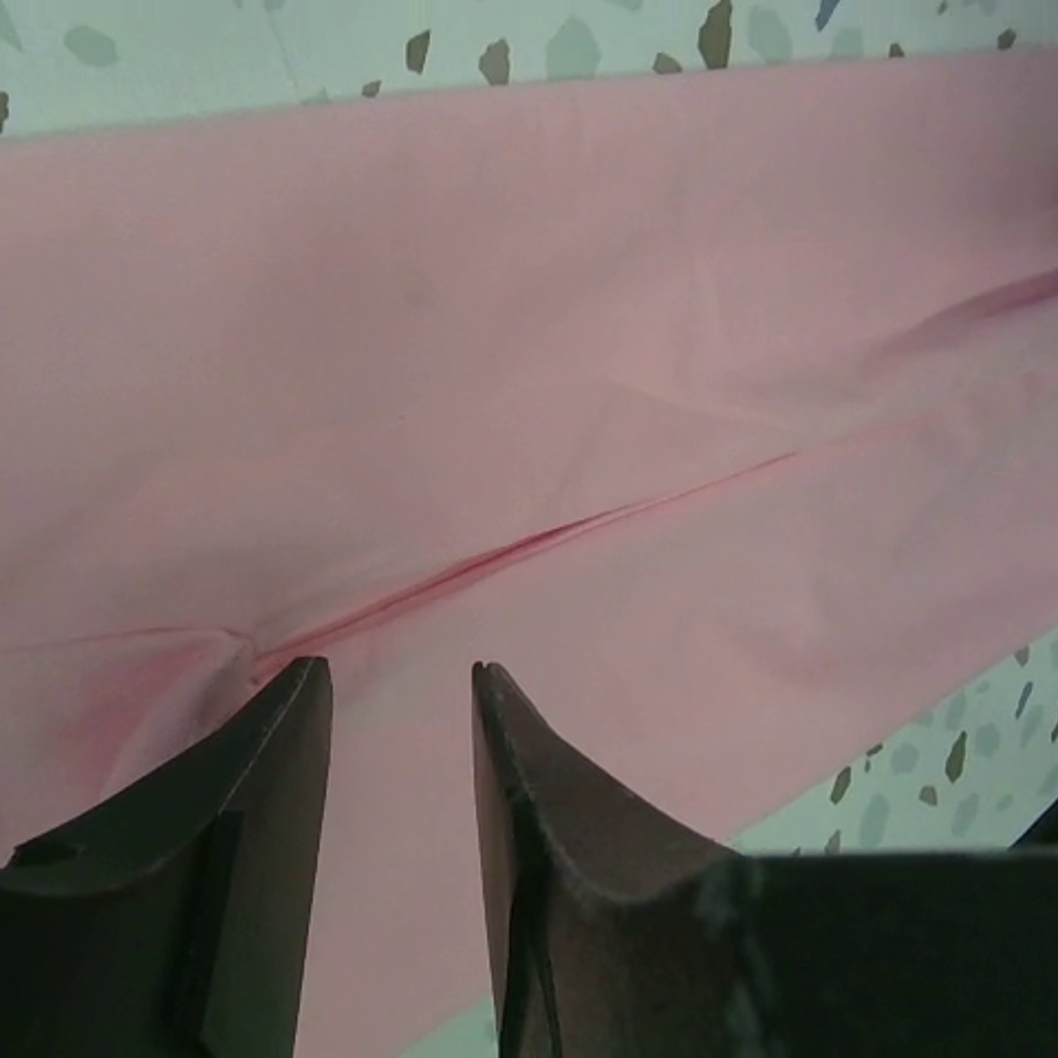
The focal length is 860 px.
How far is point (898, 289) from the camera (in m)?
0.28
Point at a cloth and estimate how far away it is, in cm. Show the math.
Location: (699, 402)
Edge pixels: (407, 102), (471, 999)
Apparent span = sqrt((471 - 407)**2 + (999 - 102)**2) = 899 px
Real span ~ 23.0 cm
Distance = focal length * real span / apparent span = 860 * 23.0 / 899 = 22.0 cm
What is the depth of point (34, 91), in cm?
15.8
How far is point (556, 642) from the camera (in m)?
0.23
